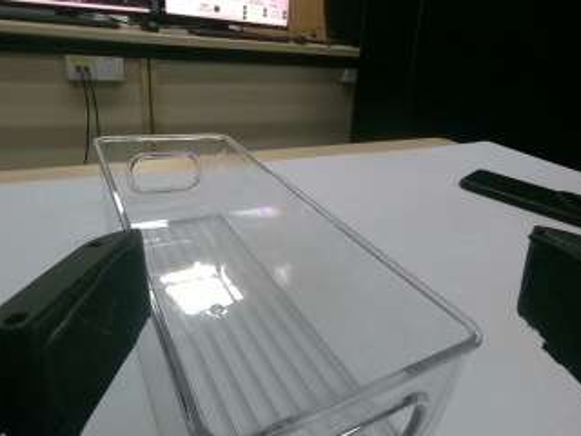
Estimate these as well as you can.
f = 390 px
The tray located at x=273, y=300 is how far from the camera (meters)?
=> Approx. 0.253 m.
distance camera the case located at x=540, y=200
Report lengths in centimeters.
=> Approx. 44.1 cm.
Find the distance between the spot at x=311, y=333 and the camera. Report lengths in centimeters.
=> Approx. 23.0 cm.
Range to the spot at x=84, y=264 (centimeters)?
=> Approx. 7.2 cm.
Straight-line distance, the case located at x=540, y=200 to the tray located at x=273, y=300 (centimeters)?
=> Approx. 35.7 cm.
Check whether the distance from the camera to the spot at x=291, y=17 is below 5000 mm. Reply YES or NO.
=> YES.
